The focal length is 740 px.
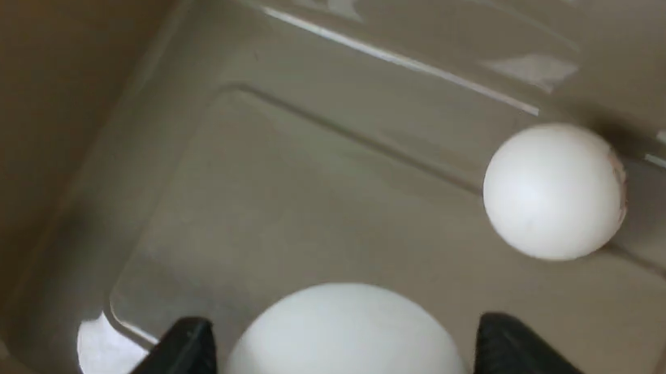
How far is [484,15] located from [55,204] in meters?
0.171

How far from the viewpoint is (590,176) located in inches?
8.10

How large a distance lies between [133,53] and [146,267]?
8.1 cm

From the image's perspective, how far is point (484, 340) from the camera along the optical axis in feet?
0.361

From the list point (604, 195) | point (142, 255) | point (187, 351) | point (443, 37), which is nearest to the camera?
point (187, 351)

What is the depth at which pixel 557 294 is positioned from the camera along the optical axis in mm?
231

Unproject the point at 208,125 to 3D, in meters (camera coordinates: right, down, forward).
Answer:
(-0.047, -0.024, 0.279)

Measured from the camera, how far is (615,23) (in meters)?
0.187

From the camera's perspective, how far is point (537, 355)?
0.099m

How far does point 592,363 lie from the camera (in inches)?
8.82

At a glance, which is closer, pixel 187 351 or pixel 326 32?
pixel 187 351

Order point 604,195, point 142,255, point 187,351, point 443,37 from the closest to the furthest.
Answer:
point 187,351
point 604,195
point 443,37
point 142,255

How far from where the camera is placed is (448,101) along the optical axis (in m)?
0.255

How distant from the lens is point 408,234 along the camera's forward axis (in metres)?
0.248

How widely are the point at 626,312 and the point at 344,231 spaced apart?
9.2cm

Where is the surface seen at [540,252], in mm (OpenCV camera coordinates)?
(60, 19, 217)

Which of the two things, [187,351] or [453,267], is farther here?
[453,267]

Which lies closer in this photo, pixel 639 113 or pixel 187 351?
pixel 187 351

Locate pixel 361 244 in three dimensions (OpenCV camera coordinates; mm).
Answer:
(10, 20, 251)

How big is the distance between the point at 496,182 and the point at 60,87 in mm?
152

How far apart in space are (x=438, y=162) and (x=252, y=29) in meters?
0.090

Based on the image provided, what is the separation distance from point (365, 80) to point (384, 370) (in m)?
0.177

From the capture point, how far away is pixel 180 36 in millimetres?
283
